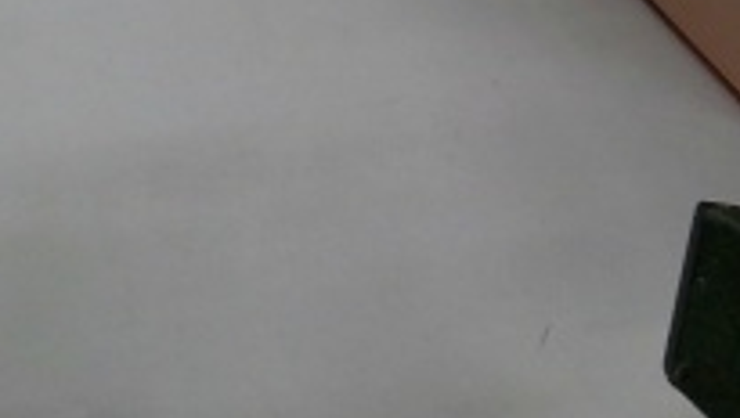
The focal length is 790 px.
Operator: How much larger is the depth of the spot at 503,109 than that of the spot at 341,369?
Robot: ~1.6 inches
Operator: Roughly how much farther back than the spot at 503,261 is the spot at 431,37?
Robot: ~1.3 inches
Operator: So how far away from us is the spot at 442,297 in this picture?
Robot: ~5.4 inches
